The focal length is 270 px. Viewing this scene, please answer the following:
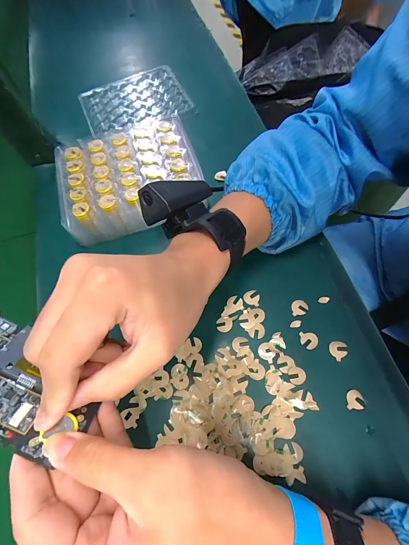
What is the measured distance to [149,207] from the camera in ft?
0.76

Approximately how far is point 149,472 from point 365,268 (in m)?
0.43

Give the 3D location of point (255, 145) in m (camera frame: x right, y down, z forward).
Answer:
(0.055, -0.131, 0.301)

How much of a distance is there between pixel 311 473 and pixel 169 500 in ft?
0.53

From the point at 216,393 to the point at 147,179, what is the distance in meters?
0.26

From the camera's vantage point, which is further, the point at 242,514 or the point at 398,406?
the point at 398,406

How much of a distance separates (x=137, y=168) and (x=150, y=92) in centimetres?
23.1

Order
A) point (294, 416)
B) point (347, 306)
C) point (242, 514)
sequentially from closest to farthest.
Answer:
point (242, 514), point (294, 416), point (347, 306)

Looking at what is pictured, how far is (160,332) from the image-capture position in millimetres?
169

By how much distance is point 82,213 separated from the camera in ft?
1.06

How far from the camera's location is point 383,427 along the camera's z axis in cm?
23.1

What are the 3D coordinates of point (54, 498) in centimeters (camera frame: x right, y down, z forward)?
(-8.0, 12.1, 13.7)

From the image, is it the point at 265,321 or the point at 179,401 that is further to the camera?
the point at 265,321

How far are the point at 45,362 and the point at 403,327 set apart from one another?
45.4cm

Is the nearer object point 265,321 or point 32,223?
point 265,321

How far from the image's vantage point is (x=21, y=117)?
365 mm

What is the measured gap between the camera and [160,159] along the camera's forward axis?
0.35 meters

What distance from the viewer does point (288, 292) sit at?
0.30 m

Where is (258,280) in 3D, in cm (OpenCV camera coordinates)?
(6.3, 1.1, 31.2)

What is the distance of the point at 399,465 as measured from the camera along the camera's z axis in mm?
215

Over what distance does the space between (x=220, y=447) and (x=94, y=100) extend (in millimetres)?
558

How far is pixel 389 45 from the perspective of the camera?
23.6 cm

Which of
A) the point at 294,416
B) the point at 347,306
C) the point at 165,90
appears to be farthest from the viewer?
the point at 165,90
